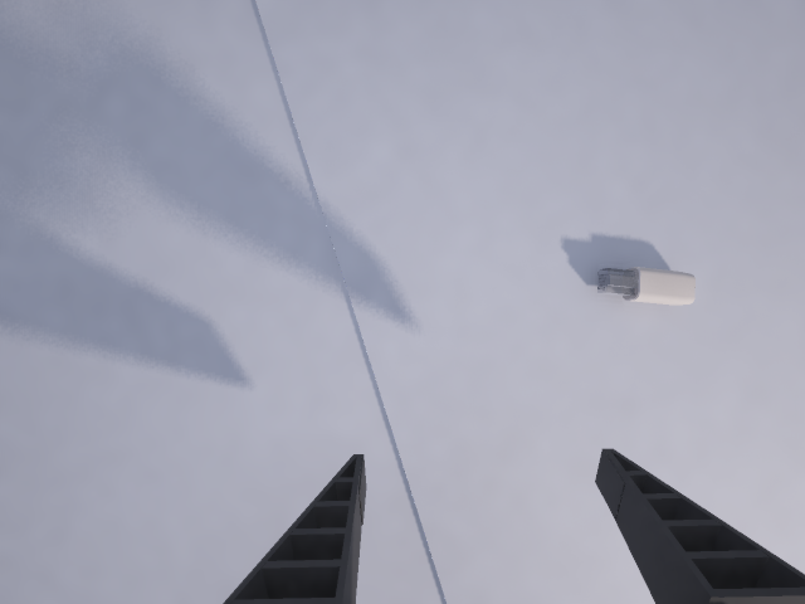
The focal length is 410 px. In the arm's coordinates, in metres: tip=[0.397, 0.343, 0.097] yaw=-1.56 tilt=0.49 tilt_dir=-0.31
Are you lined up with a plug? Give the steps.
Plug: at (648, 285)
Going straight down, the gripper lands at: (455, 442)
Offset right in the picture ~ 0.094 m
Offset up in the picture ~ 0.070 m
Picture right, in the arm's axes = (cos(yaw), sin(yaw)) = (cos(-1.56), sin(-1.56)) = (0.011, -1.000)
Picture up, in the arm's axes = (-sin(yaw), cos(yaw)) = (1.000, 0.011)
Move = offset right * picture right + offset up * picture up = 0.094 * (0.011, -1.000) + 0.070 * (1.000, 0.011) = (0.071, -0.093) m
New position = tip + move = (0.397, 0.343) + (0.071, -0.093) = (0.468, 0.250) m
Length of the move = sqrt(0.071**2 + (-0.093)**2) = 0.117 m
Lined up (within 0.02 m)? 0.117 >= 0.02, so no
